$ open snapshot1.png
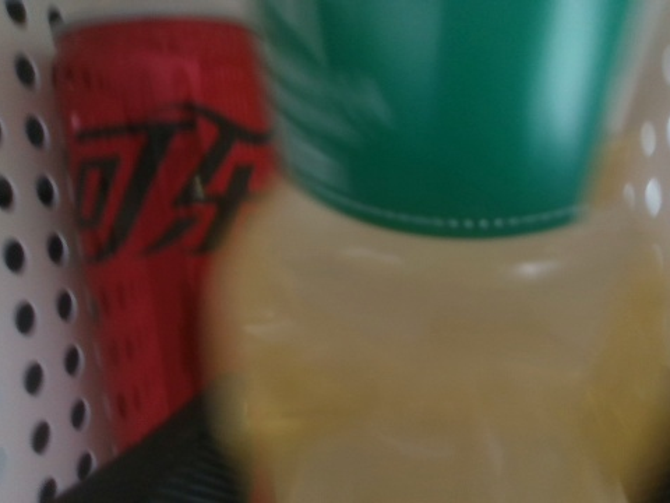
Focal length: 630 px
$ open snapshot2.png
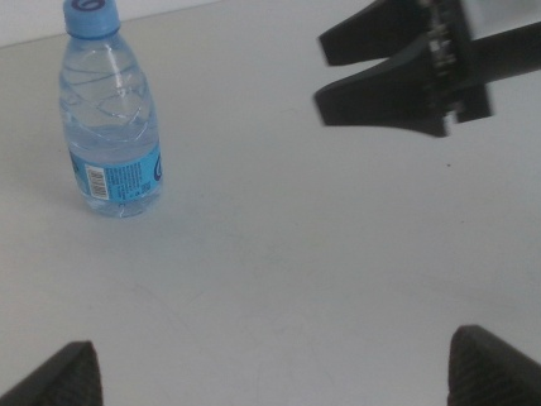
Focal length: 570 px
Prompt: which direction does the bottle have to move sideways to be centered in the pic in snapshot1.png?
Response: left

